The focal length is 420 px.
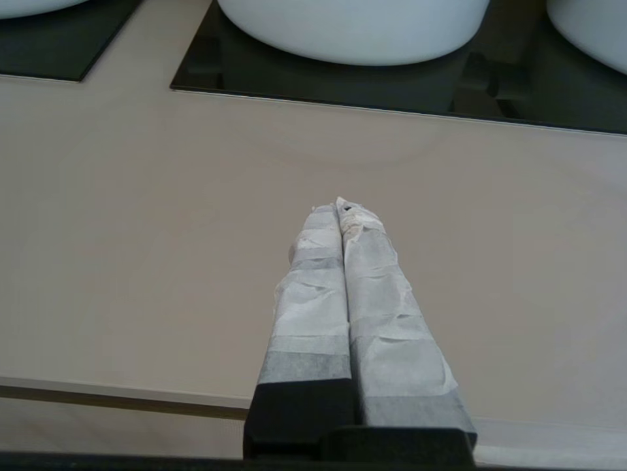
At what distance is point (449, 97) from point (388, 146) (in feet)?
0.299

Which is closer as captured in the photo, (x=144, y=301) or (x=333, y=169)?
(x=144, y=301)

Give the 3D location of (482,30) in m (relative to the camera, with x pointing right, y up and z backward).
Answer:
(0.183, 0.222, -0.457)

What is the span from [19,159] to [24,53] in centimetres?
14.3

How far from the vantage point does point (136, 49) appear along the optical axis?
39.8cm

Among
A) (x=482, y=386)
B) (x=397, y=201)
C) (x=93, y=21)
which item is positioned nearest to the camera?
(x=482, y=386)

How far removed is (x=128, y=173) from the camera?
0.302m

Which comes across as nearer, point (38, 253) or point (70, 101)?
point (38, 253)

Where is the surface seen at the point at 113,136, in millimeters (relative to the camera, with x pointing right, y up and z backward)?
(-156, 77, -324)

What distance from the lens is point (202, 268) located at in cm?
25.8

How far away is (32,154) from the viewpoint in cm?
30.9

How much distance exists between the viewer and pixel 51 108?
0.341m

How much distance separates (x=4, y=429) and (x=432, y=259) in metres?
0.254

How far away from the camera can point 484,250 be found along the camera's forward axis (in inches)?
11.02

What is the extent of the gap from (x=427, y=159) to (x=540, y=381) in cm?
17.5

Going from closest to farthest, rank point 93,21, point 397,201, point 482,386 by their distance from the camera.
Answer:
point 482,386, point 397,201, point 93,21

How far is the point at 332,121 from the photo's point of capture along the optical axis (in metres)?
0.350

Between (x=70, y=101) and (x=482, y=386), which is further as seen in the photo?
(x=70, y=101)

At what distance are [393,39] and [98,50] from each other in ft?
0.898

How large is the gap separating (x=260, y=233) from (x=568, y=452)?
20.6cm

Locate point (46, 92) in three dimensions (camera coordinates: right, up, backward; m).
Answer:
(-0.229, 0.122, -0.353)

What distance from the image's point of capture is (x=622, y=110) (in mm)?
381

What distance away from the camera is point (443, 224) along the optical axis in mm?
291
